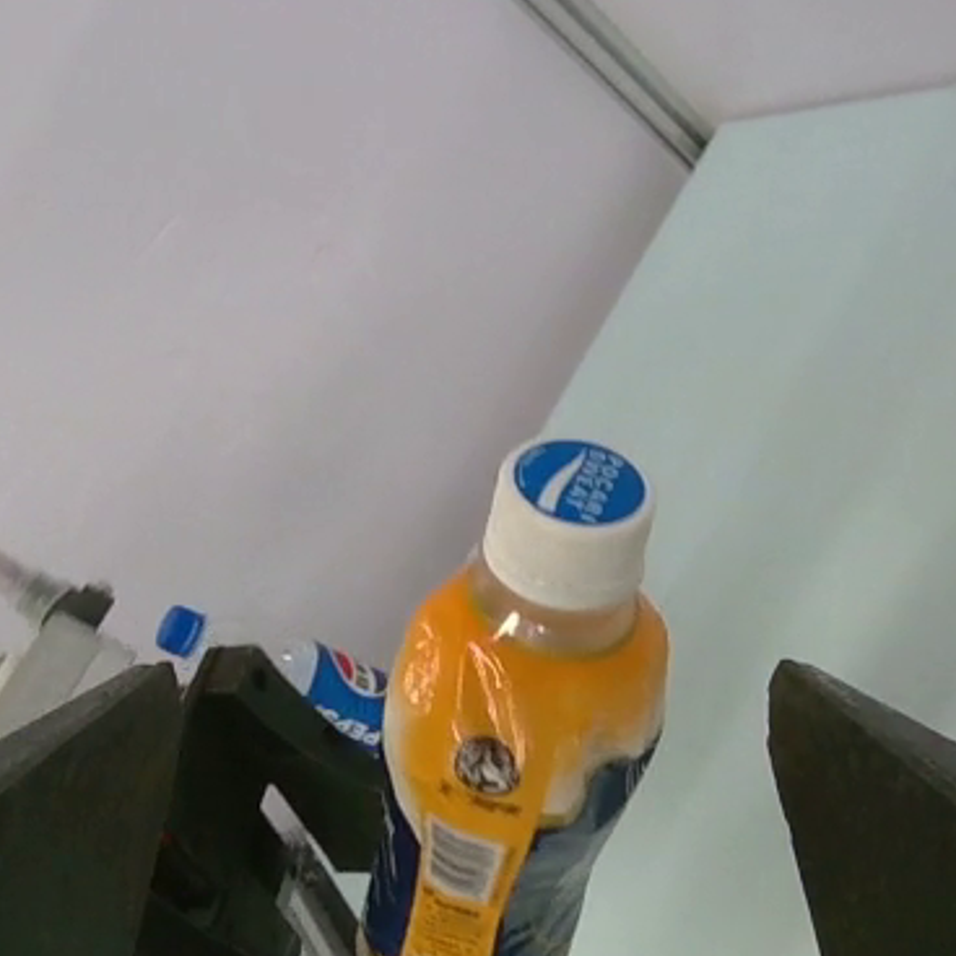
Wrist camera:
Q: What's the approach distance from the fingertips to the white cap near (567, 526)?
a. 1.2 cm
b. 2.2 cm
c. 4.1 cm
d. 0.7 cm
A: c
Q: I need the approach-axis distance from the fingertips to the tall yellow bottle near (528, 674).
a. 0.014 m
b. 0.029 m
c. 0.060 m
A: b
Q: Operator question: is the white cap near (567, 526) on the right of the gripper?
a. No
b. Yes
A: b
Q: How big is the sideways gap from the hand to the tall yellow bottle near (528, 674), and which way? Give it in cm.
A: Right 1.1 cm
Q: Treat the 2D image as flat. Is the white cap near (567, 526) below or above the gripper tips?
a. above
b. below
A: a
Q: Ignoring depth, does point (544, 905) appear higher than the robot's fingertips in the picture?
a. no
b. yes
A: a
